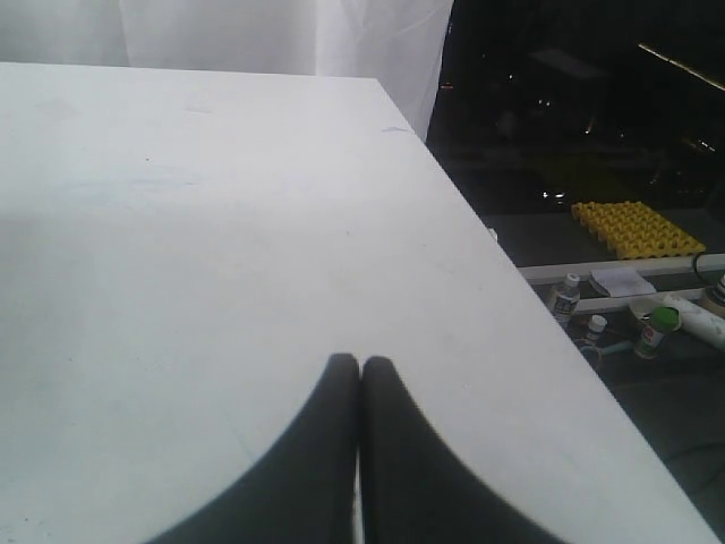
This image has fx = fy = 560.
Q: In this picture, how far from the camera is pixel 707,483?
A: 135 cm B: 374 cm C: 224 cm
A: A
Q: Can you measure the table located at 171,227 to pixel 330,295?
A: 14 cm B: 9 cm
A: A
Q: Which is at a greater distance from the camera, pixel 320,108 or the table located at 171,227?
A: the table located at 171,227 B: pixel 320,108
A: B
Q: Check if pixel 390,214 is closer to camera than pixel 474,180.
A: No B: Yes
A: B
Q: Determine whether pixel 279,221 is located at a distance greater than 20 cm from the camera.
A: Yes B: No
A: A
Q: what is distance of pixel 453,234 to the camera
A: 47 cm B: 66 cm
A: A
